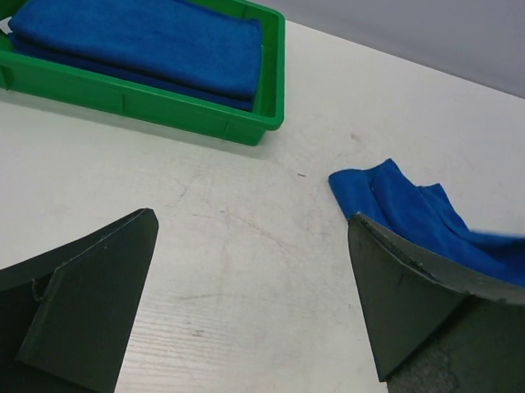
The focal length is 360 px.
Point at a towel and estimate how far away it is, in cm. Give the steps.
Position in the image: (95, 22)
Edges: (27, 3), (260, 62)
Apparent span = √((260 − 27)² + (62 − 3)²) = 240 px
Real span ≈ 29.4 cm
Distance = focal length × real span ÷ apparent span = 360 × 29.4 ÷ 240 = 44.1 cm
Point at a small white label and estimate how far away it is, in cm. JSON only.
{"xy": [3, 24], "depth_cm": 43.2}
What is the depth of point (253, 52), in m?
0.502
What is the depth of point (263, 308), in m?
0.357
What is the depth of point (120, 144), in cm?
41.0
